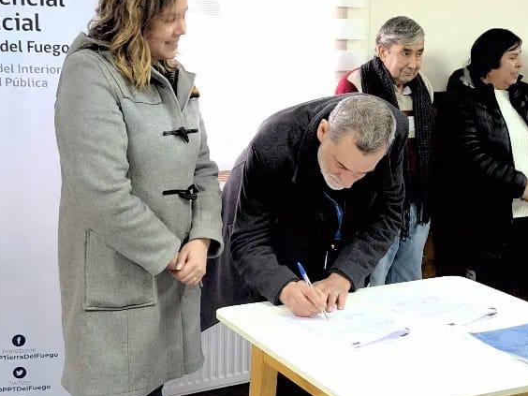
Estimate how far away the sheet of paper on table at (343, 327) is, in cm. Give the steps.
Edges: (292, 325), (409, 332)
Physical size ≈ 27.3 cm
Size in pixels = √((409 − 292)² + (332 − 325)²) = 117 px
Focal length ≈ 860 px
Depth = focal length × physical size ÷ size in pixels = 860 × 27.3 ÷ 117 = 200.7 cm
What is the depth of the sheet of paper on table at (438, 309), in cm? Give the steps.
Edges: (395, 304), (489, 317)
Physical size ≈ 23.8 cm
Size in pixels = √((489 − 395)² + (317 − 304)²) = 95 px
Depth = focal length × physical size ÷ size in pixels = 860 × 23.8 ÷ 95 = 215.5 cm
